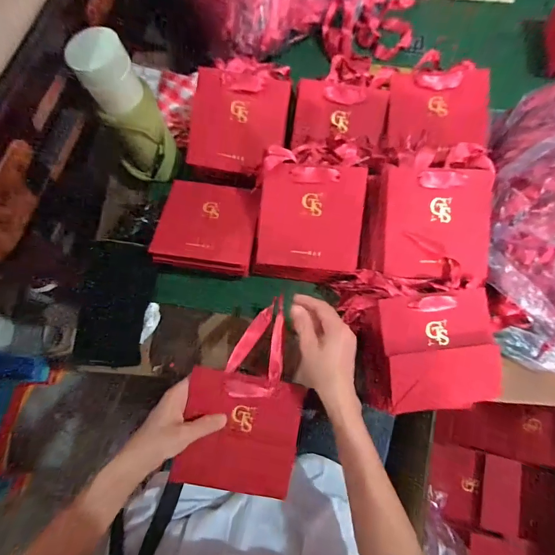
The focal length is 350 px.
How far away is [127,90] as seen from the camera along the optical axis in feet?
1.56

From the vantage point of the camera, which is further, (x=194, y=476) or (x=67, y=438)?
(x=67, y=438)

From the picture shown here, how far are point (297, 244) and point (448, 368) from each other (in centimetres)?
25.5

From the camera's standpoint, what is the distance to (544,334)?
463mm

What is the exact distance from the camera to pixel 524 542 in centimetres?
61.5

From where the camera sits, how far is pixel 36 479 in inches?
39.22

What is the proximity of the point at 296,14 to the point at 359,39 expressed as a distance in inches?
5.86

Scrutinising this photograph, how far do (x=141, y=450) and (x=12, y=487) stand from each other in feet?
3.02

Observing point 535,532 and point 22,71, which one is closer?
point 22,71

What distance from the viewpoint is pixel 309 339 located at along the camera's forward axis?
0.40 meters

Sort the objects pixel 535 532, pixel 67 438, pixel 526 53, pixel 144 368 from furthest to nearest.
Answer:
pixel 67 438
pixel 526 53
pixel 535 532
pixel 144 368

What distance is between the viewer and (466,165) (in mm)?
459

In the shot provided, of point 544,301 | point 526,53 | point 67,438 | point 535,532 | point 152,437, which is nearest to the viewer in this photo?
point 152,437

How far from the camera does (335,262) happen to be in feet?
1.60

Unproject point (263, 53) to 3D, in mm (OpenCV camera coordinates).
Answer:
(-25, -389, 638)

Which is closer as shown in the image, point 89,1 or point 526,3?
point 89,1

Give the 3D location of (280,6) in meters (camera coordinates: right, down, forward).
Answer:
(0.004, -0.450, 0.616)

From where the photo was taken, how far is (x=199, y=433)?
39.4 cm

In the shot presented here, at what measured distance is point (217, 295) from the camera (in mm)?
541

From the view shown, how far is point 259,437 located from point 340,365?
5.28 inches

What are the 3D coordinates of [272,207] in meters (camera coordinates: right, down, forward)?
(-0.008, -0.095, 0.492)

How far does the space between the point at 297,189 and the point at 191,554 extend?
47.8 centimetres

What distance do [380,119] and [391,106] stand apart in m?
0.02
